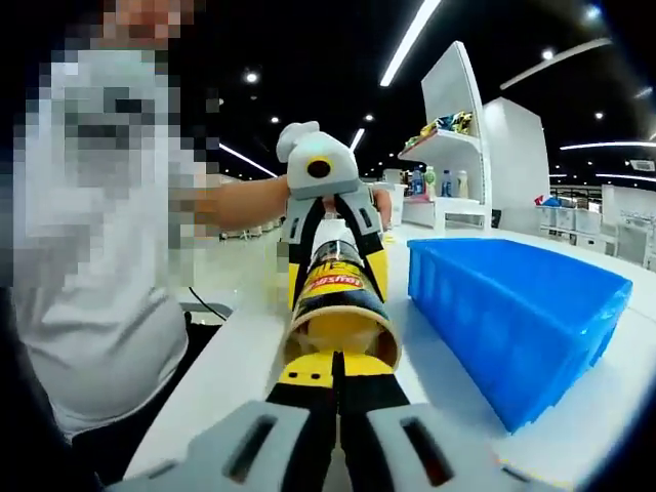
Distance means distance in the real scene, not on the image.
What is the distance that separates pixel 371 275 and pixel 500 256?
0.208 m

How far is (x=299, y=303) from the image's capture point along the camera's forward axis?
0.131 m

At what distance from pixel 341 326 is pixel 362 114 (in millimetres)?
4499

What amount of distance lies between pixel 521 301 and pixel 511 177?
289.9 cm

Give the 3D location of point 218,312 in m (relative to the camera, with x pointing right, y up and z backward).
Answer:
(-0.267, -0.144, -0.413)

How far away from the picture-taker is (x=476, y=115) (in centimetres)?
90.0

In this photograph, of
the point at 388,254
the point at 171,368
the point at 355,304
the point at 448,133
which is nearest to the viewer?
the point at 355,304

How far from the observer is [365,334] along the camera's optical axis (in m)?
0.115

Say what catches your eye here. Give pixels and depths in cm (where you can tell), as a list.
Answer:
- blue box (502, 306): 8.9 cm
- person (104, 255)
- table (236, 370): 13.0 cm
- can (332, 287): 13.1 cm

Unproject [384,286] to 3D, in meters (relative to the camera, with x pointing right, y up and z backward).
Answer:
(0.043, -0.037, -0.197)

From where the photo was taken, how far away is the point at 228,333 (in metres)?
0.179

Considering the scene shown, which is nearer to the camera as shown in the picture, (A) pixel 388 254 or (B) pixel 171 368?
(B) pixel 171 368

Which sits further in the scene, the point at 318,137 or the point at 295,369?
the point at 318,137

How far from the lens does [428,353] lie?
152 mm

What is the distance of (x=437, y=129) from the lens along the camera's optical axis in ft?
3.048

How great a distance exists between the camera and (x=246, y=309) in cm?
23.5

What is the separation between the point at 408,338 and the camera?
175mm

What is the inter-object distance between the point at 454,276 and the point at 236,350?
0.187 meters
